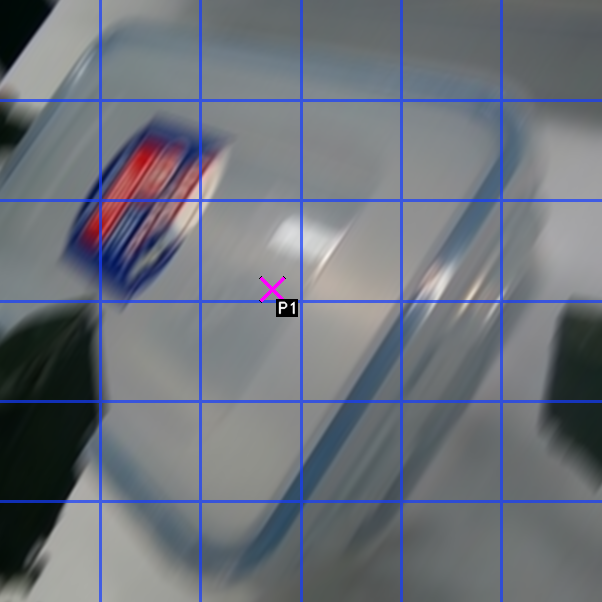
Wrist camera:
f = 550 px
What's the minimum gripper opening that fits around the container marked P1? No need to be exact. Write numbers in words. Twelve centimetres.
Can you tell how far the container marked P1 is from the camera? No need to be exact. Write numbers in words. Twelve centimetres.
